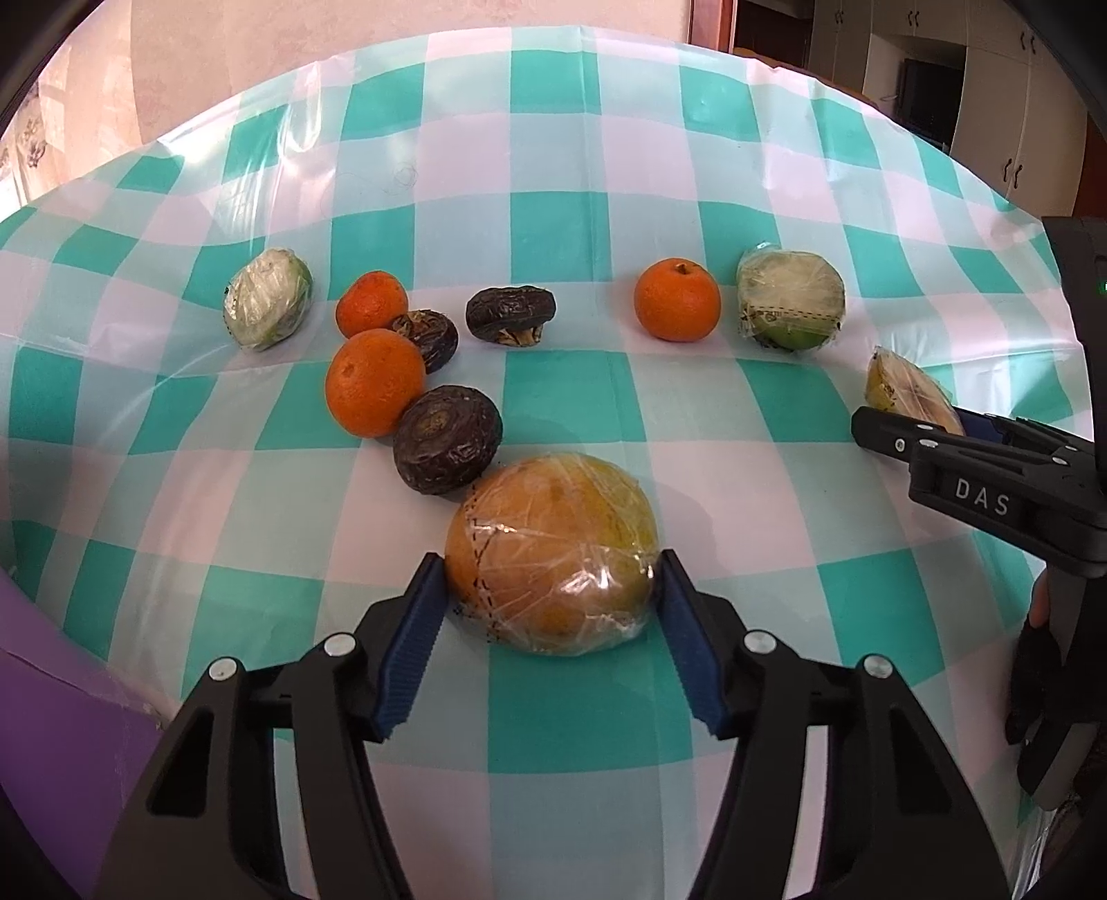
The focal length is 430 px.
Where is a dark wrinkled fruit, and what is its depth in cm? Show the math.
Location: (447, 439)
Opposite edges: (406, 483), (486, 396)
Apparent size = √((486 − 406)² + (483 − 396)²) = 118 px
Real size ≈ 3.9 cm
Distance = focal length × real size / apparent size = 430 × 3.9 / 118 = 14.2 cm
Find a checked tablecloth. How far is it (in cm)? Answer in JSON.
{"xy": [553, 208], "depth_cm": 21.4}
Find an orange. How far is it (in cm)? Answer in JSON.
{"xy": [374, 383], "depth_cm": 14.0}
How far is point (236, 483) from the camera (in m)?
0.146
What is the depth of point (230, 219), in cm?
20.4
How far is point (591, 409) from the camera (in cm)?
17.3
